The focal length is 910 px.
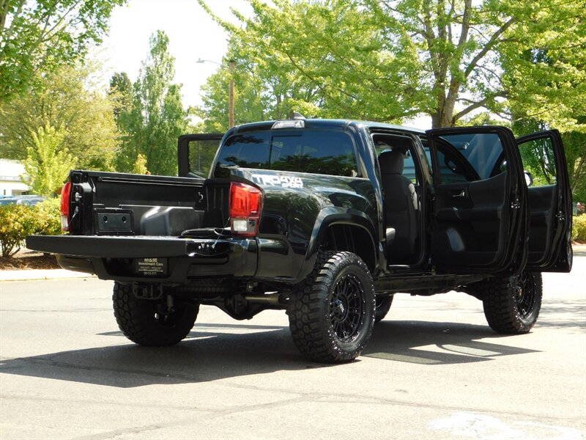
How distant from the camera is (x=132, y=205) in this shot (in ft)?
24.9

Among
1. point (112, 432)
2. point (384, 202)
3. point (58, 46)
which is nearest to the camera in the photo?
point (112, 432)

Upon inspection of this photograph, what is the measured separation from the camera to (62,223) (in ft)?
24.8

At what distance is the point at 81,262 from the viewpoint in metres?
7.63

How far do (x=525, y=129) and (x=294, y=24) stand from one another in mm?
18586

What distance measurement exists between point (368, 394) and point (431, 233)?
286 cm

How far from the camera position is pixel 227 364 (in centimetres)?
769

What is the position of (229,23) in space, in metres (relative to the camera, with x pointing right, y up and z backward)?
(-2.11, 6.53, -30.31)

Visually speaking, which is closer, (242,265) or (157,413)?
(157,413)

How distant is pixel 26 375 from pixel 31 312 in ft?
16.1

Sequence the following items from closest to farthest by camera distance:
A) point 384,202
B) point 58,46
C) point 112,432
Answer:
point 112,432 < point 384,202 < point 58,46

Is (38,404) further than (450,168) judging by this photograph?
No

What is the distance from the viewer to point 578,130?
2912 centimetres

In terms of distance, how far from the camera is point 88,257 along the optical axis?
723cm

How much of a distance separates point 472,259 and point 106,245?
3.58 meters

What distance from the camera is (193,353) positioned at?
27.3 ft

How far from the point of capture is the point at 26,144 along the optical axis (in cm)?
6328

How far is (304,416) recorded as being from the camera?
5637 millimetres

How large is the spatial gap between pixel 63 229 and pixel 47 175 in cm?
2765

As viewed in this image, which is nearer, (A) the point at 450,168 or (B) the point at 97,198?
(B) the point at 97,198

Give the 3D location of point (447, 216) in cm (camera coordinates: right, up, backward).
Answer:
(149, 3, -876)

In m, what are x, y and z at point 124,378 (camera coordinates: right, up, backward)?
(-1.29, -1.21, -6.93)

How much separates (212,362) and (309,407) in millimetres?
2042
